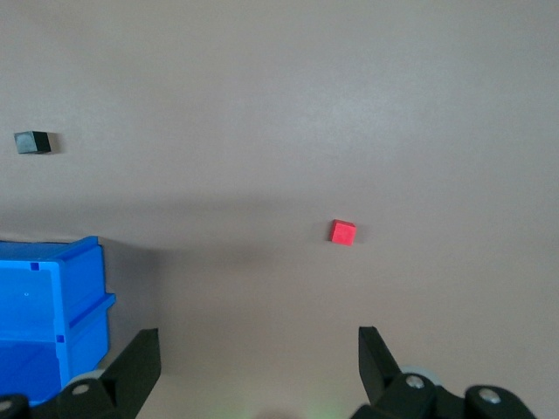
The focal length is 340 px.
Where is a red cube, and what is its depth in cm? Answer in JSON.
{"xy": [343, 231], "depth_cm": 58.7}
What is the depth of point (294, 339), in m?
0.661
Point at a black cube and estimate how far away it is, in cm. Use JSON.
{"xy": [32, 141], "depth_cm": 57.7}
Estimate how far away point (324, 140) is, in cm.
58.8
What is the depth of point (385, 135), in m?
0.581
